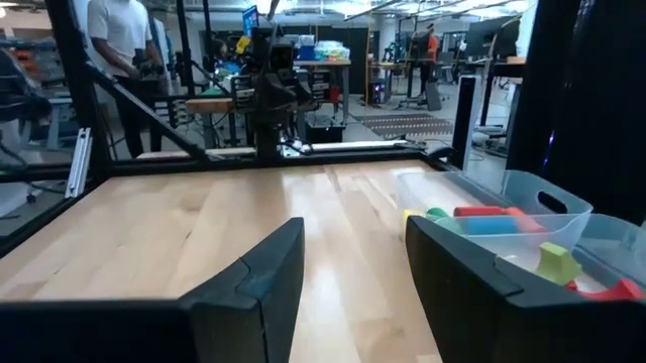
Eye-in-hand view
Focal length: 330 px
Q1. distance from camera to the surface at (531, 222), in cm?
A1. 39.2

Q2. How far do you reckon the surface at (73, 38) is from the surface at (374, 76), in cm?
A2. 443.7

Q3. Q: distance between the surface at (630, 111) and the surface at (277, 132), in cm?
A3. 124.2

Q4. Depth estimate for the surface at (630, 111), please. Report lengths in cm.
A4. 113.6

